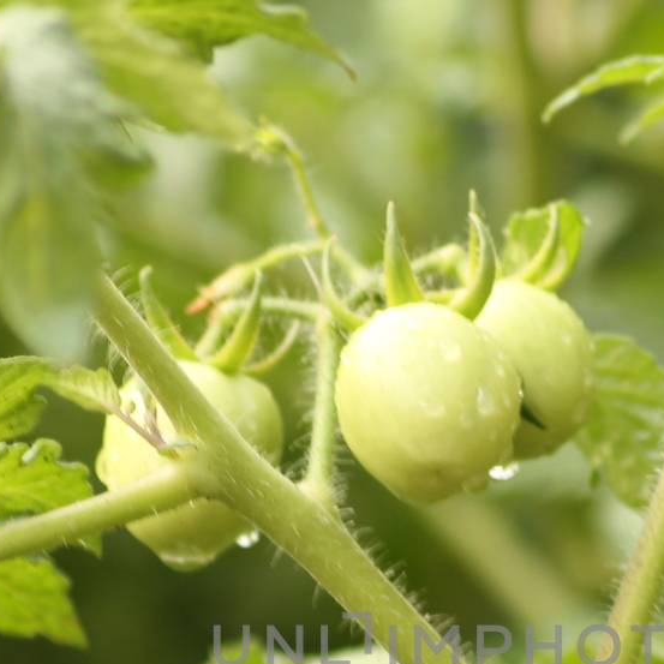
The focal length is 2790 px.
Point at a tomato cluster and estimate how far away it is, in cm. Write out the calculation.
Location: (462, 388)
Endpoints: (341, 431), (591, 345)
Span in pixels = sqrt((591 - 341)^2 + (431 - 345)^2) = 264 px
Actual span: about 4.7 cm
Depth = focal length * actual span / span in pixels = 2790 * 4.7 / 264 = 49.7 cm
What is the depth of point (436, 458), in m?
0.492
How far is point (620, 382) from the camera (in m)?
0.569
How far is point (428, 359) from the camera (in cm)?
48.8
